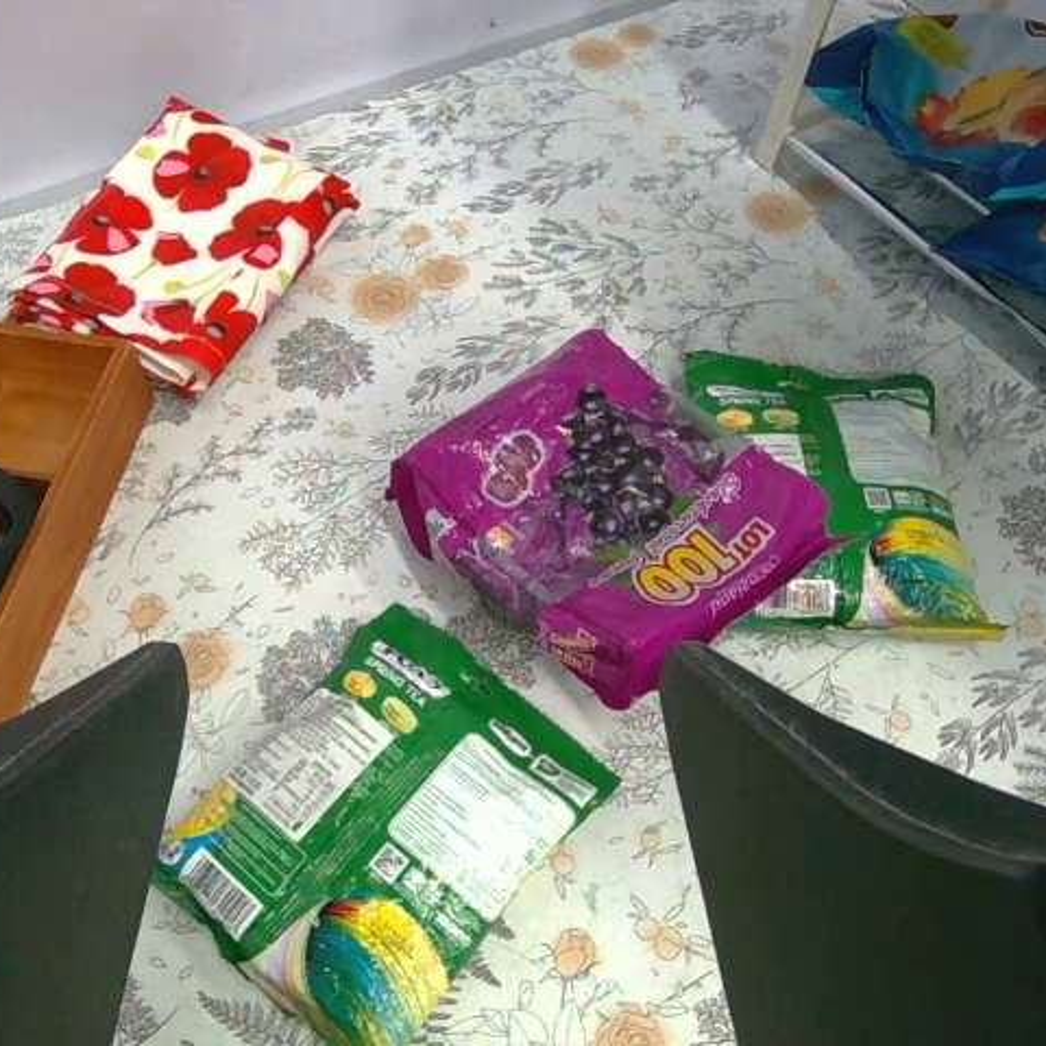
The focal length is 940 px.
<question>Gust hitting the green bag at [358, 848] on its centre-facing side: would it move right or left in the photo?</question>
<answer>Left</answer>
<question>Is the horizontal gap from the green bag at [358, 848] to the left edge bigger than half the image width?</question>
<answer>No</answer>
